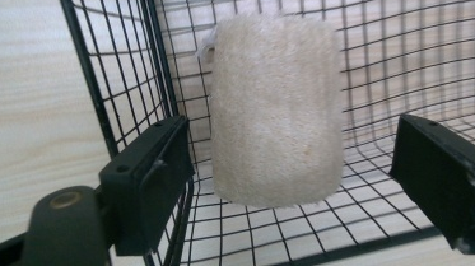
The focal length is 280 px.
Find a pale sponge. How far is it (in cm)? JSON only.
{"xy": [279, 154], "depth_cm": 10.6}
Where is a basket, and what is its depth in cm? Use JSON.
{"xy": [432, 19], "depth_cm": 17.6}
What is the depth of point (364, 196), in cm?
20.0
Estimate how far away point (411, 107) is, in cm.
18.9
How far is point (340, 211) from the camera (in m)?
0.20
